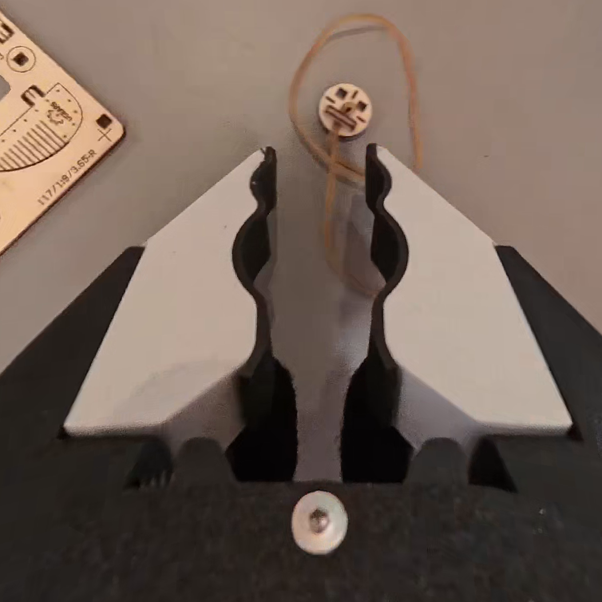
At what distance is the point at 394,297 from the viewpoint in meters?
0.084

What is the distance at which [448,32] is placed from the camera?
0.551 ft

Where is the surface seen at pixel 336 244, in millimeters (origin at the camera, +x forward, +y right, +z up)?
(179, 14, 24)

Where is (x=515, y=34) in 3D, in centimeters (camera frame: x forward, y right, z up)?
(17.0, 9.1, 11.3)

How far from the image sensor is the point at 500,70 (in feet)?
0.567

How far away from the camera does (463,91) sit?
0.173 m

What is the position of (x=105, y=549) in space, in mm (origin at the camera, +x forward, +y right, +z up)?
(55, -20, -24)

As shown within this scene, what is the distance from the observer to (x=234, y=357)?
0.076 m

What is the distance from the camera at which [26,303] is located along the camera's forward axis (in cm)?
17.2

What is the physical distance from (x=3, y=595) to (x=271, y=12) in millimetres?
177

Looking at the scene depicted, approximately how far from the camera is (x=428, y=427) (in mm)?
74

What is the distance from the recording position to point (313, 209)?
0.176 meters

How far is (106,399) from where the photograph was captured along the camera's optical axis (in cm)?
7.2
